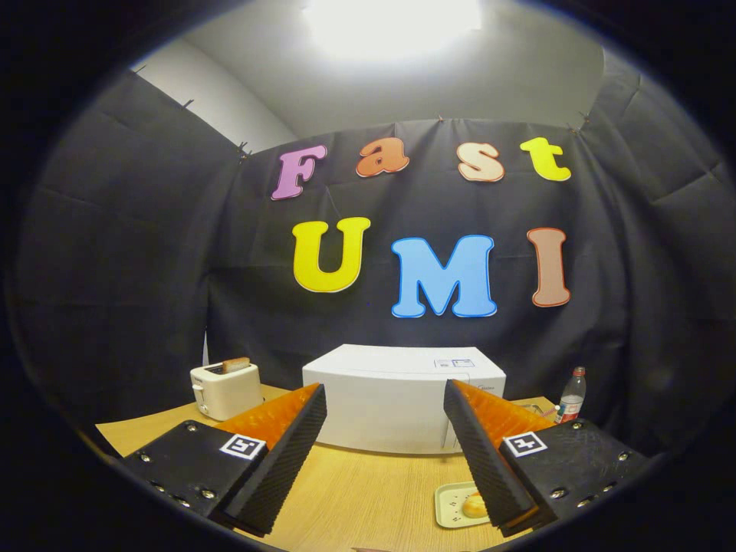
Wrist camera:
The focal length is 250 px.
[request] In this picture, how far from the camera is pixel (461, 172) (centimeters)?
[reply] That's 83.9cm.
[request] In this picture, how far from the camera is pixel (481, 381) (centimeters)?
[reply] That's 37.9cm.
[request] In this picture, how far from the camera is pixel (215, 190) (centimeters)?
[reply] That's 101.9cm.
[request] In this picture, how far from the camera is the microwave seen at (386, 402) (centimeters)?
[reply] That's 41.1cm.
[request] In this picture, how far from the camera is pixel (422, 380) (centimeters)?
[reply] That's 40.4cm.
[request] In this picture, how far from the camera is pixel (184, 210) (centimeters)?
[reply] That's 85.9cm.
